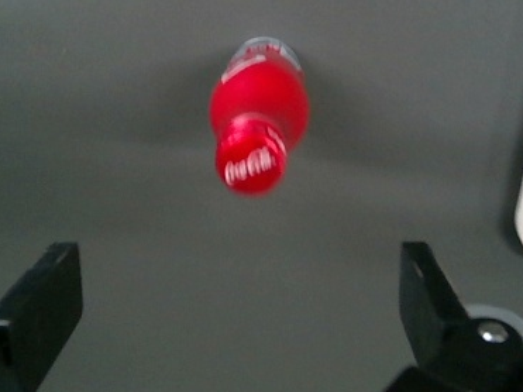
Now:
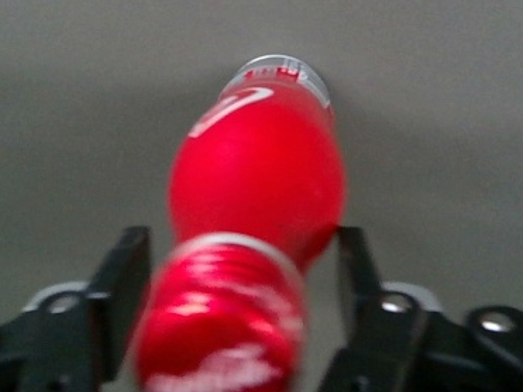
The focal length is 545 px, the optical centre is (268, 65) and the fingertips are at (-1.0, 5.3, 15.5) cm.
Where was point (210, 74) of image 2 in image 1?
[218, 52]
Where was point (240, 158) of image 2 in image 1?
[252, 87]
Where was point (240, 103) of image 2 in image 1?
[247, 63]
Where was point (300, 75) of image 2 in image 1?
[282, 50]
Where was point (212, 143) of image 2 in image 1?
[234, 82]
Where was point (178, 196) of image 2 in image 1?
[218, 108]
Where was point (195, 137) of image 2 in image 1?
[224, 82]
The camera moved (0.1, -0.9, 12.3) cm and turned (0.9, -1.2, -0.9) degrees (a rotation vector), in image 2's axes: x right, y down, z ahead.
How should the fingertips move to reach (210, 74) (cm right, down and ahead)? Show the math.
Match in image 1: (218, 52)
Lens distortion: small
Corrected for the turn = (218, 52) rotated by (-0.9, 1.2, 0.9) degrees = (230, 60)
Parallax in x = 230 - 210 = 20 px
Pixels from centre = 230 - 268 = -38 px
Depth = (focal length * move right - pixels from centre * move ahead) / parallax = (545 * 0.1 - (-38) * 12.3) / 20 = (54.5 - (-467.4)) / 20 = 521.9 / 20 = 26.1 cm
Right of the camera = (x - centre x) * depth / focal length = (210 - 268) * 26.1 / 545 = -2.8 cm
Down from the camera = (y - centre y) * depth / focal length = (74 - 65) * 26.1 / 545 = 0.4 cm
From the fingertips = (right, down, depth) - fingertips = (-2.8, 0.4, 26.1) - (-1.0, 5.3, 15.5) = (-1.8, -4.9, 10.6) cm
Between the fingers? no
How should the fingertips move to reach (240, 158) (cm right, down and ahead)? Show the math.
Match in image 1: (252, 87)
Lens distortion: small
Corrected for the turn = (252, 87) rotated by (-0.9, 1.2, 0.9) degrees = (263, 95)
Parallax in y = 95 - 158 = -63 px
Pixels from centre = 95 - 65 = 30 px
Depth = (focal length * move down - pixels from centre * move ahead) / parallax = (545 * (-0.9) - 30 * 12.3) / (-63) = (-490.5 - 369) / (-63) = -859.5 / (-63) = 13.6 cm
Right of the camera = (x - centre x) * depth / focal length = (240 - 268) * 13.6 / 545 = -0.7 cm
Down from the camera = (y - centre y) * depth / focal length = (158 - 65) * 13.6 / 545 = 2.3 cm
From the fingertips = (right, down, depth) - fingertips = (-0.7, 2.3, 13.6) - (-1.0, 5.3, 15.5) = (0.3, -3.0, -1.9) cm
Between the fingers? no
